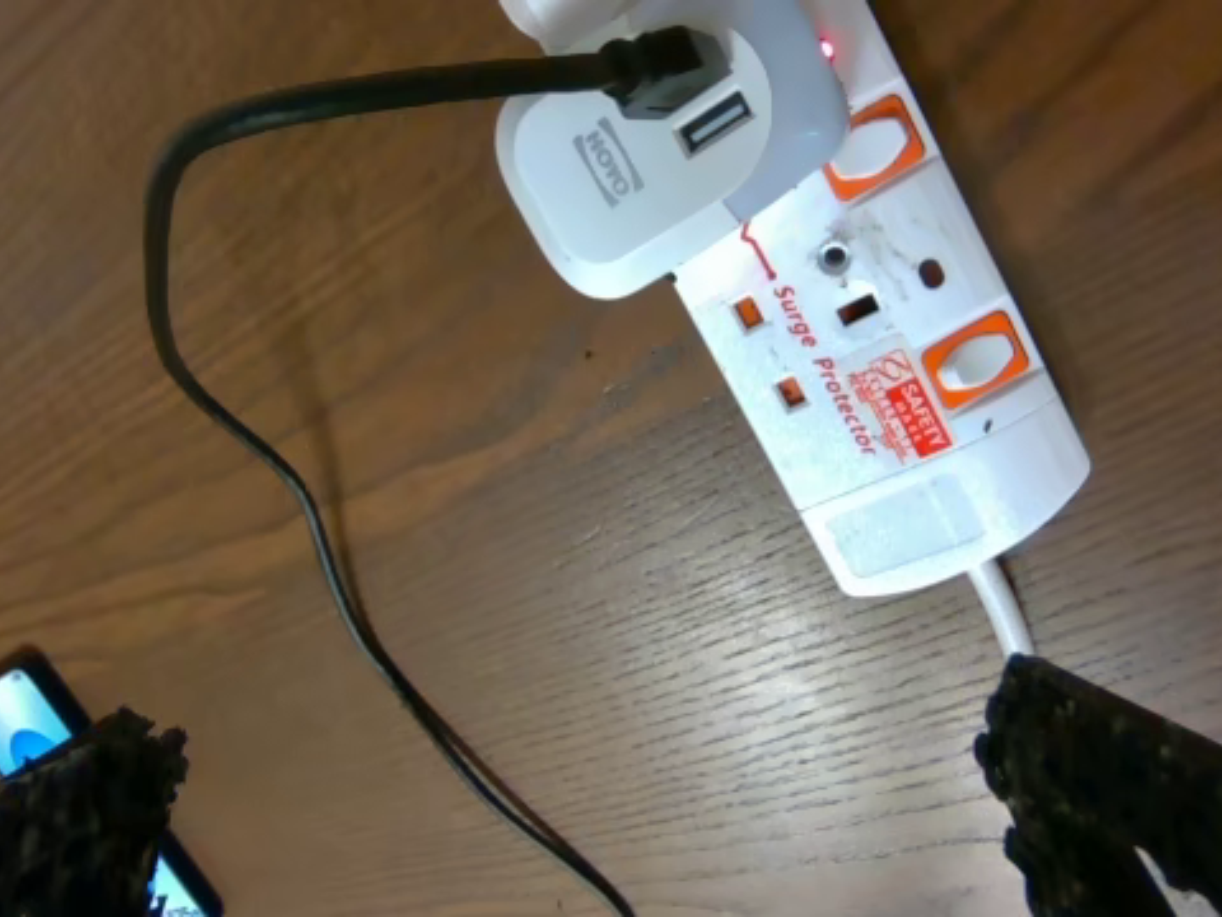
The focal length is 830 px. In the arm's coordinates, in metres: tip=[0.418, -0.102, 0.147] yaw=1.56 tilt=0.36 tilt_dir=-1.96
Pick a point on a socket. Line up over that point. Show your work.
Socket: at (884, 383)
Going straight down, the gripper lands at: (725, 423)
Gap right in the picture: about 0.040 m
Gap up in the picture: about 0.020 m
Picture right, in the arm's axes = (cos(yaw), sin(yaw)) = (cos(1.56), sin(1.56)) = (0.011, 1.000)
Picture up, in the arm's axes = (-sin(yaw), cos(yaw)) = (-1.000, 0.011)
Move = gap right * picture right + gap up * picture up = 0.040 * (0.011, 1.000) + 0.020 * (-1.000, 0.011) = (-0.020, 0.040) m
New position = tip + move = (0.418, -0.102) + (-0.020, 0.040) = (0.398, -0.062) m
Distance to move = sqrt((-0.020)^2 + 0.040^2) = 0.045 m
Lined up before the move (within 0.02 m)? 0.045 >= 0.02, so no
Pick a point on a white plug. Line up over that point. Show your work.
White plug: at (642, 154)
Going straight down, the gripper lands at: (725, 423)
Gap right in the picture: about -0.013 m
Gap up in the picture: about 0.071 m
Picture right, in the arm's axes = (cos(yaw), sin(yaw)) = (cos(1.56), sin(1.56)) = (0.011, 1.000)
Picture up, in the arm's axes = (-sin(yaw), cos(yaw)) = (-1.000, 0.011)
Move = gap right * picture right + gap up * picture up = -0.013 * (0.011, 1.000) + 0.071 * (-1.000, 0.011) = (-0.071, -0.012) m
New position = tip + move = (0.418, -0.102) + (-0.071, -0.012) = (0.347, -0.114) m
Distance to move = sqrt((-0.071)^2 + (-0.012)^2) = 0.072 m
Lined up before the move (within 0.02 m)? 0.072 >= 0.02, so no
